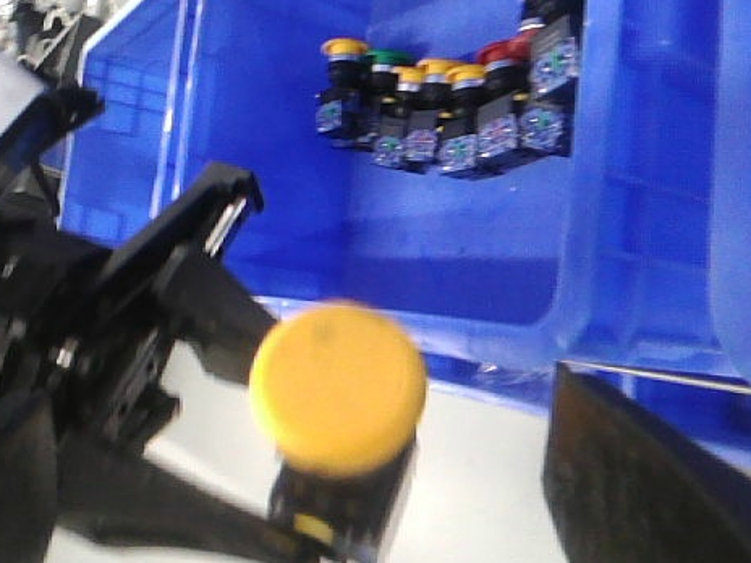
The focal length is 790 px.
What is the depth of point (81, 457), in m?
0.208
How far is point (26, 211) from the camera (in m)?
0.252
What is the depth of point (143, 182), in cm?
109.1
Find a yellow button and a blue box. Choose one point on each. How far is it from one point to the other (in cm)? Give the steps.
Yellow button: at (339, 376), depth ~ 17.2 cm
Blue box: at (136, 57), depth ~ 103.2 cm
Gap across the image ~ 32.1 cm
Depth gap = 103.2 - 17.2 = 86.0 cm
Total distance = sqrt(gap across the image**2 + depth gap**2) = sqrt(32.1**2 + 86.0**2) = 91.8 cm
